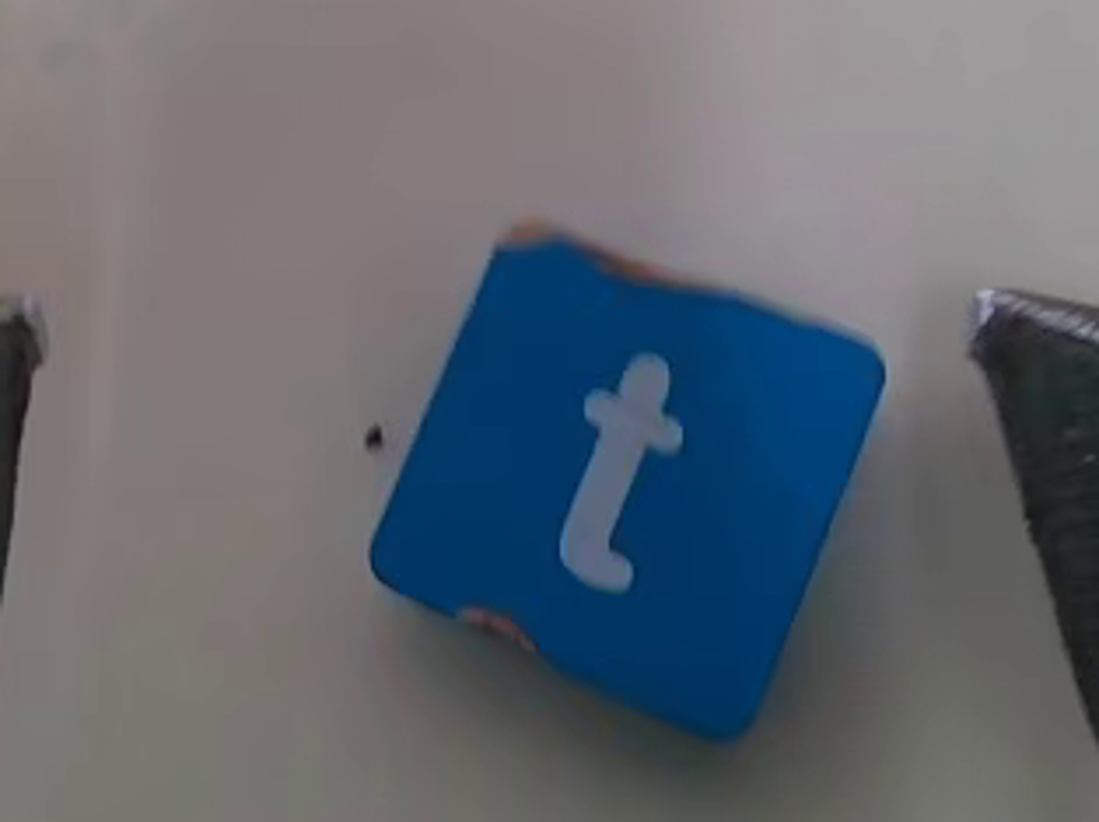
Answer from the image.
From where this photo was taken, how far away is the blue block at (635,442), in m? 0.104 m.
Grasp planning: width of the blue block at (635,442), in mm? 30 mm.
